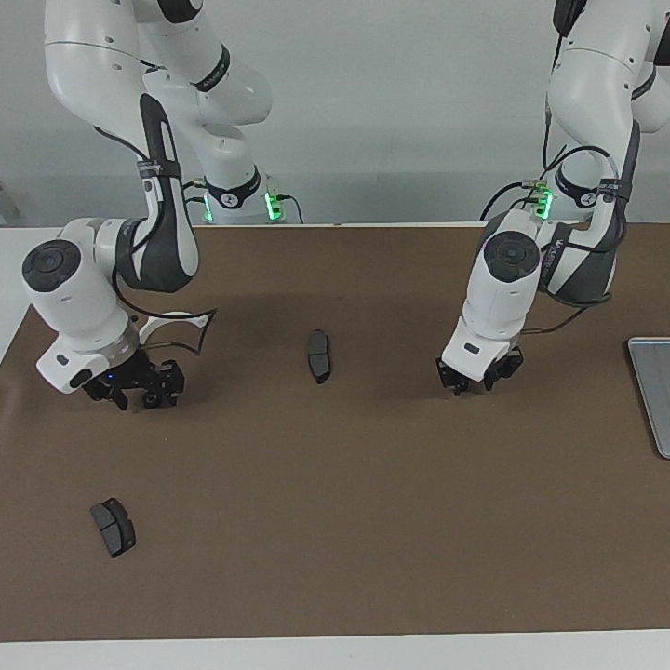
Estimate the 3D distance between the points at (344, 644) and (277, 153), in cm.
149.9
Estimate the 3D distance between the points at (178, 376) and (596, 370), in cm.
71.6
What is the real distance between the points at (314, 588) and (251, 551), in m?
0.110
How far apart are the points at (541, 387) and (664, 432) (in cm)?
21.4
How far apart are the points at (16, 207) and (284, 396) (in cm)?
156.2
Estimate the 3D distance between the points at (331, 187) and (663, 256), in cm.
114.7
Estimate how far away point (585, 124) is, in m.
0.749
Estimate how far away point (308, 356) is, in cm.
103.7
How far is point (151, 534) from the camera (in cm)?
85.0
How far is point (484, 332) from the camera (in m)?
0.767
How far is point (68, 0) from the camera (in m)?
0.689
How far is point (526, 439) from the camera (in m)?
0.950
